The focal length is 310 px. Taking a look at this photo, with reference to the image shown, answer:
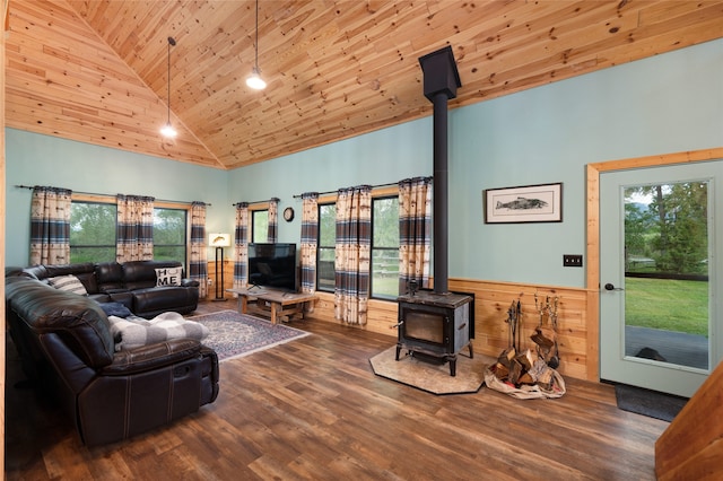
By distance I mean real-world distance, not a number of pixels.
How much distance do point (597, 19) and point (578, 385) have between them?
3251mm

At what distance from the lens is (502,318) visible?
11.6 feet

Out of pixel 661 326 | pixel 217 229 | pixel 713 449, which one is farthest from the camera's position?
pixel 217 229

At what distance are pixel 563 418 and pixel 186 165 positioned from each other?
7334mm

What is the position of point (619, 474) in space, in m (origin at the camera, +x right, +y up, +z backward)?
(1.49, -1.36, -1.82)

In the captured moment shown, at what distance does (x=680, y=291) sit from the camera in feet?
8.92

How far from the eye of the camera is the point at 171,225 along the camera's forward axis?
657 centimetres

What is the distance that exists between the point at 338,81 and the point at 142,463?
4.16 meters

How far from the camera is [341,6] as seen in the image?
10.4 feet

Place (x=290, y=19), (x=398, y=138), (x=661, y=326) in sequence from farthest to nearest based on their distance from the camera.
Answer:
(x=398, y=138) > (x=290, y=19) > (x=661, y=326)

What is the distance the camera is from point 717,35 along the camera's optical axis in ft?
8.43

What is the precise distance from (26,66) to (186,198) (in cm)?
290

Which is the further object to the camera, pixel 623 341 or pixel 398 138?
pixel 398 138

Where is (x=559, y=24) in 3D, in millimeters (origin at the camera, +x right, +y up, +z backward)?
(1752, 1912, -2783)

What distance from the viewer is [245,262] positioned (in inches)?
265

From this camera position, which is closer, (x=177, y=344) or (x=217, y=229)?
(x=177, y=344)

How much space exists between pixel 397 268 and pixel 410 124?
202 cm

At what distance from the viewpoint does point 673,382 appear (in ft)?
8.85

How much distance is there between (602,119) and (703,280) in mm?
1646

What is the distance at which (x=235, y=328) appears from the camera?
4641 millimetres

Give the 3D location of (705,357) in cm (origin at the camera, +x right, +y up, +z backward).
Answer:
(286, -97, -262)

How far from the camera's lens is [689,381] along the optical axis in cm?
264

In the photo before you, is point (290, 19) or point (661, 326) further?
point (290, 19)
